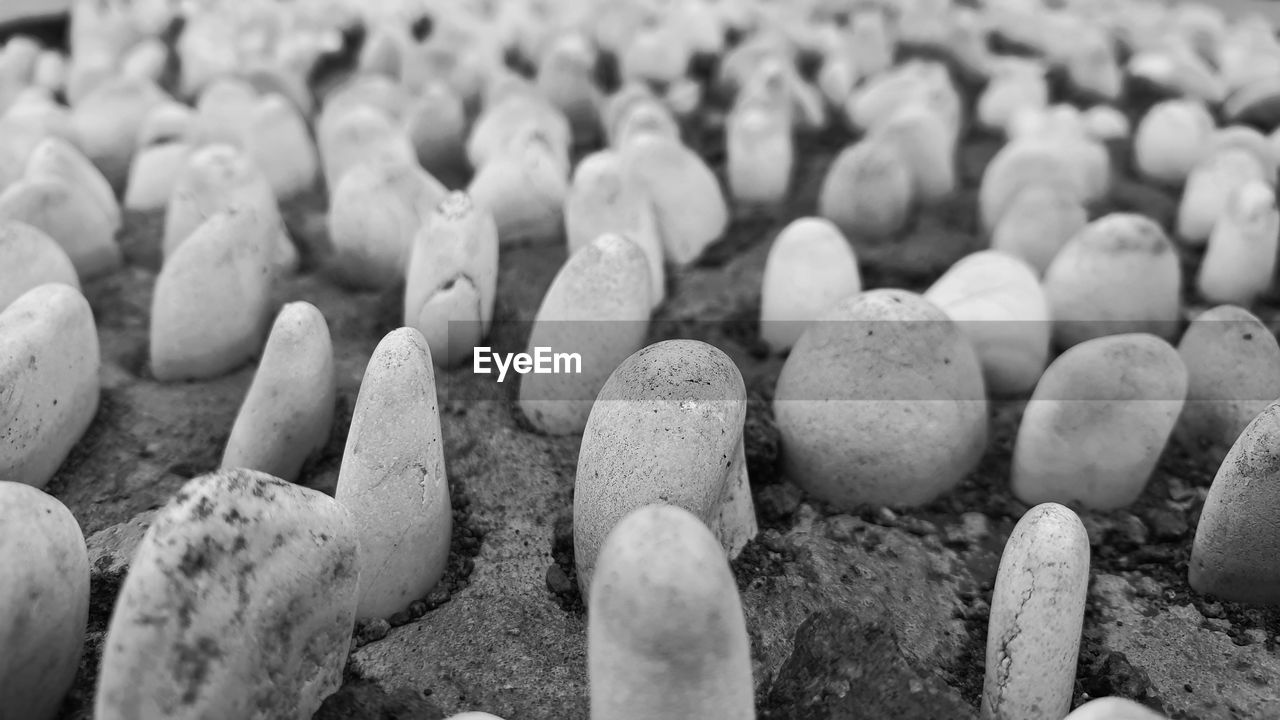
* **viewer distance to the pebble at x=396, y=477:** 0.267m
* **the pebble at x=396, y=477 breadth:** 0.018m
